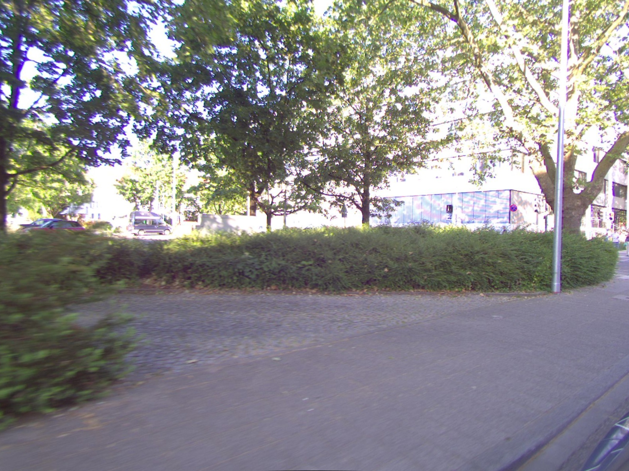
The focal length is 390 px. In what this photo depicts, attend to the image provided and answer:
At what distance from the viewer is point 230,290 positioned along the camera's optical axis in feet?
28.0

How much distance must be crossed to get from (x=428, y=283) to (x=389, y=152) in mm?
19530

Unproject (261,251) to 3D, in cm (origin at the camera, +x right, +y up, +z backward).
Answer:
(-124, -37, -915)

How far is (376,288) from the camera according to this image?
8889 mm

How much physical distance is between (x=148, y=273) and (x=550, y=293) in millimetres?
9399

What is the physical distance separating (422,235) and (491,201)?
3032 centimetres

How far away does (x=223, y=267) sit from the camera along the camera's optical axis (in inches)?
336

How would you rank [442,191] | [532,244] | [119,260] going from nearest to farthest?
[119,260] → [532,244] → [442,191]

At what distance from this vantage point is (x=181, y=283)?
856cm

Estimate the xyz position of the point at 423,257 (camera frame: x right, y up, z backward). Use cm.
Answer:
(254, -49, -912)

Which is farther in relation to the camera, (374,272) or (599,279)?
(599,279)

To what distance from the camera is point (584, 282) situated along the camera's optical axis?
1074cm

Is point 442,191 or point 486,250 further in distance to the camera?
point 442,191

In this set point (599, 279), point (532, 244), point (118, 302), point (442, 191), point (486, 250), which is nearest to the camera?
point (118, 302)

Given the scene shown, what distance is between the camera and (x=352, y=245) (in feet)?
32.3

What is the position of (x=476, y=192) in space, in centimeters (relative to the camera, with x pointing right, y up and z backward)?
(1629, 419, -3915)

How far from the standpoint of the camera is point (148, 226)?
44.7 meters

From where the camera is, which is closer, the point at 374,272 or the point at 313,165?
the point at 374,272

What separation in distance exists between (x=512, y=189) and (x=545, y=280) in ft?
99.5

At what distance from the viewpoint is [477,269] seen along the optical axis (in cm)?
903

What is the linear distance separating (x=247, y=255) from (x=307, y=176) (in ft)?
54.0

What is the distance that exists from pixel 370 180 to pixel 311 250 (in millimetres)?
12903

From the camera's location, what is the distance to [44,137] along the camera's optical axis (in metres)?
11.5
